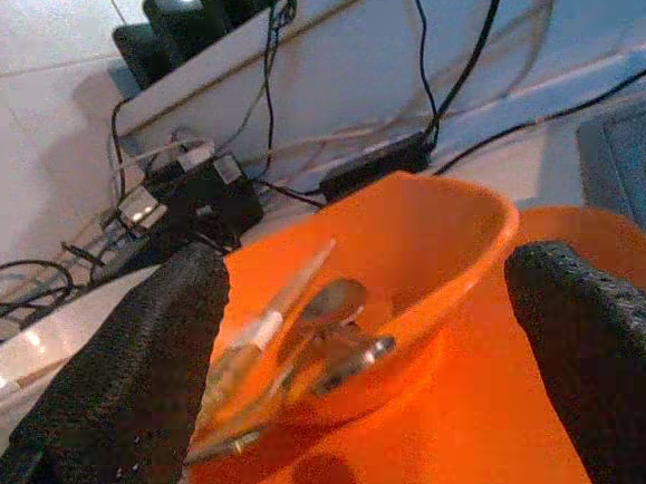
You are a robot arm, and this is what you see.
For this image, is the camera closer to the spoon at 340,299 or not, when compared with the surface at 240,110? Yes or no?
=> Yes
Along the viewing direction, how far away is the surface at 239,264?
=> 300 mm
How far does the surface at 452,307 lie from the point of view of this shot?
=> 128 mm
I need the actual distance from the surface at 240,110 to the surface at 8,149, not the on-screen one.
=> 319 mm
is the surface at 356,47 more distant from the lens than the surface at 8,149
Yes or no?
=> No
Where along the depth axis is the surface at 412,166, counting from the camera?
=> 497 mm
